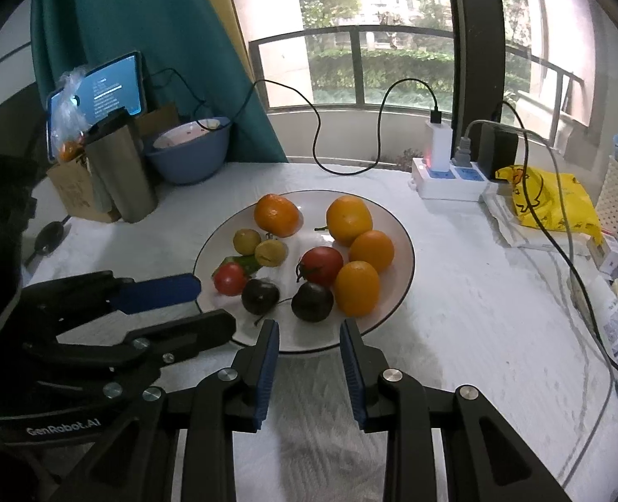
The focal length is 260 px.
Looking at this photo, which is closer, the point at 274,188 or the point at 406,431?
the point at 406,431

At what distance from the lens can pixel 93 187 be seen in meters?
0.281

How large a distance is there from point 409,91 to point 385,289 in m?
1.785

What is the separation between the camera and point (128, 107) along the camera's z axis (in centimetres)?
35.1

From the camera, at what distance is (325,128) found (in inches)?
67.09

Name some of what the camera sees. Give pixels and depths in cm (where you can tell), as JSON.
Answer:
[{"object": "tablet", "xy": [98, 97]}, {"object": "steel tumbler", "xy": [123, 174], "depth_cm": 27.8}, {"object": "white plate", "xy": [389, 228], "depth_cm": 20.9}, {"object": "yellow bag", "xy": [550, 199]}, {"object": "blue bowl", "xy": [190, 155], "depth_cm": 33.4}]

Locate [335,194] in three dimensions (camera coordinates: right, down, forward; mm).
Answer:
(26, -57, 252)

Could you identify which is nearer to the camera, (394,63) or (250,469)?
(250,469)

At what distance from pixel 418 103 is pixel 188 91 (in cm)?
159.0

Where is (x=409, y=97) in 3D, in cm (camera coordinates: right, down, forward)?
(69.0, -106.2, 143.9)

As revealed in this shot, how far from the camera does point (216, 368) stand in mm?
161

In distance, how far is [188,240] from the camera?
0.906 feet

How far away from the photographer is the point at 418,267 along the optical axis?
20.6cm

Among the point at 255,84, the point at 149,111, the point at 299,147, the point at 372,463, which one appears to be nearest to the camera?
the point at 372,463

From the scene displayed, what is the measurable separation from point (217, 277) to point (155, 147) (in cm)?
30.5

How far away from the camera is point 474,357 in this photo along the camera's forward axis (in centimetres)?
13.8

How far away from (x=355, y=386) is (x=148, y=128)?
49.8cm

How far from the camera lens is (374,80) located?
1.447m
